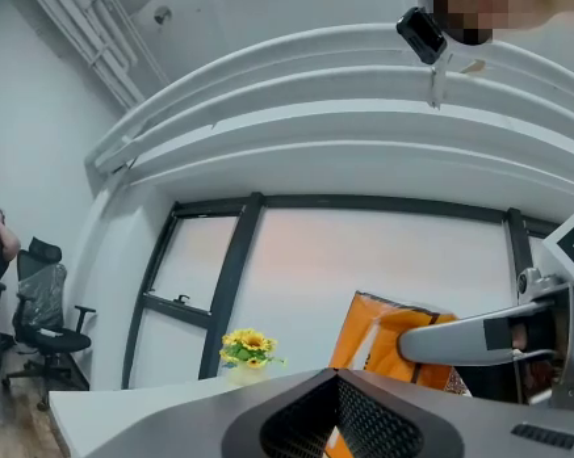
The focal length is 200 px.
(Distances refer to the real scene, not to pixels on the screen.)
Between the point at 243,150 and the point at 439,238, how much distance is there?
134.9 centimetres

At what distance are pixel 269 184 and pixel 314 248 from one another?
0.528 meters

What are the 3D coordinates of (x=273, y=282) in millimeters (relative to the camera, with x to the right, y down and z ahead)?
(-85, 319, 1172)

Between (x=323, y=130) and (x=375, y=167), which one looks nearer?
(x=375, y=167)

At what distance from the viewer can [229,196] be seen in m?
1.594

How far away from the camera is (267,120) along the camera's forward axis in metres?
1.196

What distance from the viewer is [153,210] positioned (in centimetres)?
169.3

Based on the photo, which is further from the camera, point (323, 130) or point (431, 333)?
point (323, 130)

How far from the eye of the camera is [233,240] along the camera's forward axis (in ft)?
4.408

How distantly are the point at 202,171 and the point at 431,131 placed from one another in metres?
1.451

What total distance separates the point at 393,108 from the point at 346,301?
103.7 centimetres

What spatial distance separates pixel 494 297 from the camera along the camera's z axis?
2.026 feet

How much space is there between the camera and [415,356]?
99mm

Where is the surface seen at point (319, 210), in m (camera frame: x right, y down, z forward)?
(0.208, -0.122, 1.286)

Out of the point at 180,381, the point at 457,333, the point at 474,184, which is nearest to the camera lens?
the point at 457,333

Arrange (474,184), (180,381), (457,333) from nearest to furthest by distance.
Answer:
(457,333) → (474,184) → (180,381)

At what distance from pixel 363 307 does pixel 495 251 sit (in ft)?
3.948

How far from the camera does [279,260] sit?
1229 millimetres

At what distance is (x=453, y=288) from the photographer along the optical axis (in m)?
0.740

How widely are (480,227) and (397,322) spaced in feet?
4.023

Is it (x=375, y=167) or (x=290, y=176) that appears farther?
(x=290, y=176)

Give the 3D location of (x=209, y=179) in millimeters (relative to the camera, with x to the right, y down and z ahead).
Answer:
(-563, -368, 1471)

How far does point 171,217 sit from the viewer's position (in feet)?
5.933
